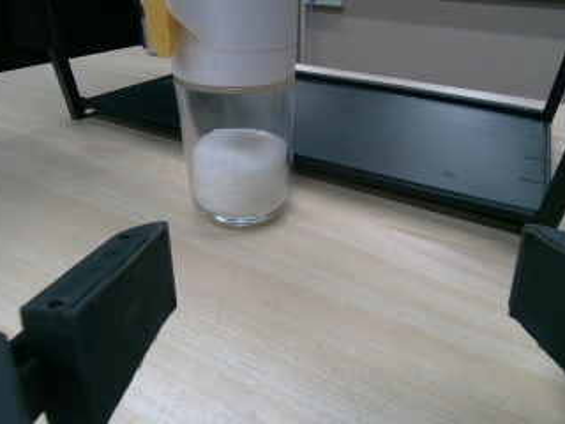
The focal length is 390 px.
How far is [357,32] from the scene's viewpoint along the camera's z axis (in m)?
1.61

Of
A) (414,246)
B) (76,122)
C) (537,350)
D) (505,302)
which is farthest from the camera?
(76,122)

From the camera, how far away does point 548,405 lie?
0.13 meters

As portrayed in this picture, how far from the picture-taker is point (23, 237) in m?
0.21

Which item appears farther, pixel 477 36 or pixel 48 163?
pixel 477 36

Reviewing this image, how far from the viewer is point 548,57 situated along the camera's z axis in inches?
51.80

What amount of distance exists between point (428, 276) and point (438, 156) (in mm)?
122

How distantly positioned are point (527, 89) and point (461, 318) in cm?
158.5

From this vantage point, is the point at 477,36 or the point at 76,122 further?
the point at 477,36

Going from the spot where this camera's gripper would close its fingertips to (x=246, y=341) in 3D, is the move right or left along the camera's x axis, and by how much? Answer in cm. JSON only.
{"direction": "left", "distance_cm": 3.0}

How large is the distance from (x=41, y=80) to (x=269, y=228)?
409 mm

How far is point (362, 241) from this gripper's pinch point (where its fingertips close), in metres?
0.10

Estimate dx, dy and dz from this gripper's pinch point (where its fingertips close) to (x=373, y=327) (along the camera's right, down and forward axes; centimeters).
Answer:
(2.3, 4.3, 4.9)

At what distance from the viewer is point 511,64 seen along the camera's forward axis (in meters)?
1.39

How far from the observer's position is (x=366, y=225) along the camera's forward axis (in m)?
0.22

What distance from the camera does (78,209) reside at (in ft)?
0.78

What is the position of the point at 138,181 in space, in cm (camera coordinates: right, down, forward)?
(-9.7, -2.1, 26.7)

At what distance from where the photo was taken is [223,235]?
21.6cm

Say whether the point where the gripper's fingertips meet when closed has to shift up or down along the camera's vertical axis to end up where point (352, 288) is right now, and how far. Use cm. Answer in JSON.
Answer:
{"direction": "down", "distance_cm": 3.0}

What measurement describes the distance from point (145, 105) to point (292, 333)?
288mm

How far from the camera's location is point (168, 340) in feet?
0.52

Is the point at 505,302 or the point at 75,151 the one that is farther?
the point at 75,151

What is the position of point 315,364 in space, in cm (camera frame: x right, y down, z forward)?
(1.3, 5.9, 14.7)

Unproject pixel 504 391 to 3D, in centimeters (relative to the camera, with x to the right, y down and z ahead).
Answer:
(8.2, 6.6, 13.6)

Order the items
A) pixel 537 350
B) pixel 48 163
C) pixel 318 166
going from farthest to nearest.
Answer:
pixel 48 163 > pixel 318 166 > pixel 537 350

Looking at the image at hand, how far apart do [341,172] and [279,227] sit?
0.193ft

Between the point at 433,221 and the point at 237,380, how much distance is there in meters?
0.15
